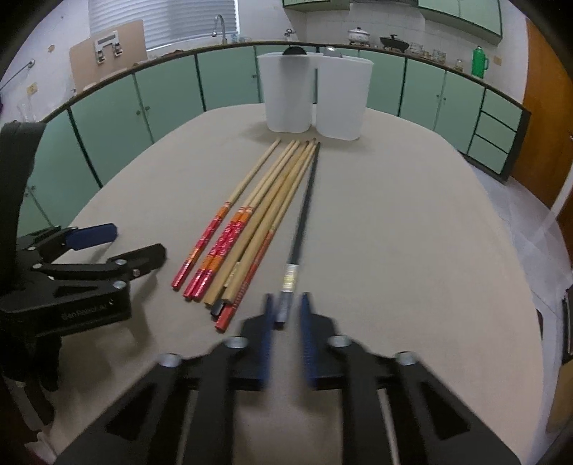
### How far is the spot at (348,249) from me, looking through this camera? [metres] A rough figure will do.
0.15 m

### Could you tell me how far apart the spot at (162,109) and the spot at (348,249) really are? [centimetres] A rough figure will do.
151 cm

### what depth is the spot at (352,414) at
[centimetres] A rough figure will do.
4 cm

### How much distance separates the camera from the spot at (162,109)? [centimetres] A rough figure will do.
106 cm

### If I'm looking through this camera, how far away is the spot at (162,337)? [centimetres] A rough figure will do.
11 cm

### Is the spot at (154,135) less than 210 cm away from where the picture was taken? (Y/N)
Y

